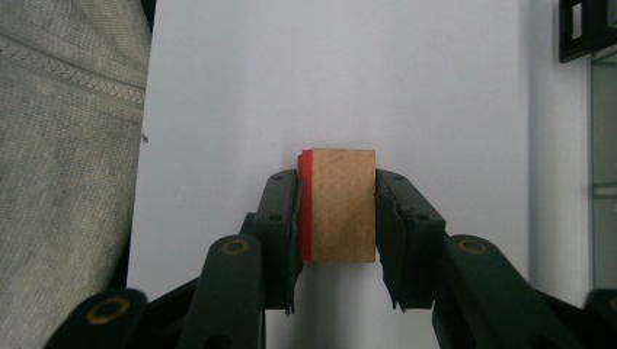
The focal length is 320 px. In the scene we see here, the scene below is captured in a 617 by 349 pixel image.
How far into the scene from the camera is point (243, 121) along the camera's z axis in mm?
119

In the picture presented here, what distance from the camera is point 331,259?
89mm

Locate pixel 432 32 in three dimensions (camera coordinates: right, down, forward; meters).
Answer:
(0.047, -0.053, 0.119)

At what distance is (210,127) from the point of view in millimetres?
119

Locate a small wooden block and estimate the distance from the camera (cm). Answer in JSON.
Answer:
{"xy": [338, 204], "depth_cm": 8.7}

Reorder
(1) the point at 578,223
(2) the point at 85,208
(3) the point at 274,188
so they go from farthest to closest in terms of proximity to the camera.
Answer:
1. (2) the point at 85,208
2. (1) the point at 578,223
3. (3) the point at 274,188

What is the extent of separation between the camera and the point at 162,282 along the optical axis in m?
0.12

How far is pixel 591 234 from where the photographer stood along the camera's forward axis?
11.1 cm

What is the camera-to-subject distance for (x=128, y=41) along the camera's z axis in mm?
166

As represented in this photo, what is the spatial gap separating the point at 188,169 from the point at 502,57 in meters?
0.12

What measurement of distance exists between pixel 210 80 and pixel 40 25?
0.277ft

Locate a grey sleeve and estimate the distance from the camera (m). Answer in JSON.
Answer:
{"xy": [64, 162], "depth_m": 0.143}

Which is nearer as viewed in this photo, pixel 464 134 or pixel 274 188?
pixel 274 188

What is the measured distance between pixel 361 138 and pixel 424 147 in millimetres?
23

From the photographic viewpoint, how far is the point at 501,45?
11.8cm

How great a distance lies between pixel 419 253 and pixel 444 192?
0.05 metres

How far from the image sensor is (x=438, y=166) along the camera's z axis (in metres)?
0.12

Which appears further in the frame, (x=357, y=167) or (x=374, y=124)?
(x=374, y=124)

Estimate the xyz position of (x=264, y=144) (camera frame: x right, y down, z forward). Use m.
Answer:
(-0.016, -0.011, 0.118)
